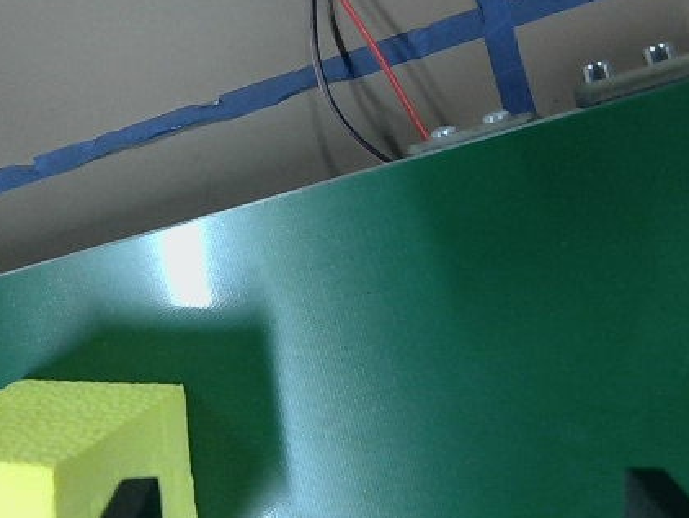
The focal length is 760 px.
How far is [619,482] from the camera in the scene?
0.194m

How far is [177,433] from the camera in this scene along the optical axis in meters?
0.224

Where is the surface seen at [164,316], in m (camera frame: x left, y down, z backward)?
(0.054, 0.017, -0.226)

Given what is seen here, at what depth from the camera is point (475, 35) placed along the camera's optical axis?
0.834ft

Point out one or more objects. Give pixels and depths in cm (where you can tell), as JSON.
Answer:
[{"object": "block", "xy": [36, 494], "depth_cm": 17.8}, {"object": "red-black cable", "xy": [328, 5]}]

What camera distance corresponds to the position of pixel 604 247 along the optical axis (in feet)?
0.613

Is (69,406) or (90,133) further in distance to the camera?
(90,133)

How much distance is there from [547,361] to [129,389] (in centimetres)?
12.1

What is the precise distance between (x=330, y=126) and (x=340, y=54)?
0.026 m

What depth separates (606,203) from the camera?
0.185 metres

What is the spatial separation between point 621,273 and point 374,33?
5.02 inches

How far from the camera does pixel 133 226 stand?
0.304m

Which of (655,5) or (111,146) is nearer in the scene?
(655,5)

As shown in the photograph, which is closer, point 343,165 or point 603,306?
point 603,306

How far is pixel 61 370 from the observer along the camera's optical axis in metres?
0.240

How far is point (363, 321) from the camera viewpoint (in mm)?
208

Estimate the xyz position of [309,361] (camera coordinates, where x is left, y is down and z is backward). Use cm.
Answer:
(1.0, 2.9, -21.4)

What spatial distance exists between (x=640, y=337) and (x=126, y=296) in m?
0.145
